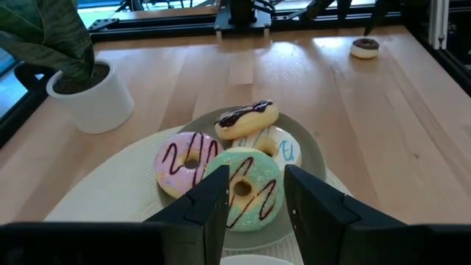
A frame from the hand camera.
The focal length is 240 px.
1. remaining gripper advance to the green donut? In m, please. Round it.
0.10 meters forward.
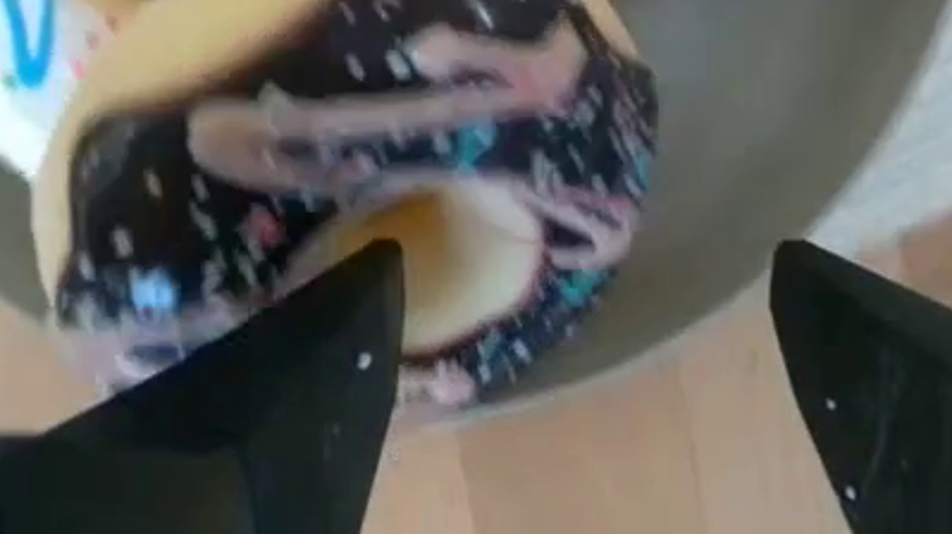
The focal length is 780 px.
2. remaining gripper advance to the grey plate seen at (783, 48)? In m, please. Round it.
0.03 meters forward.
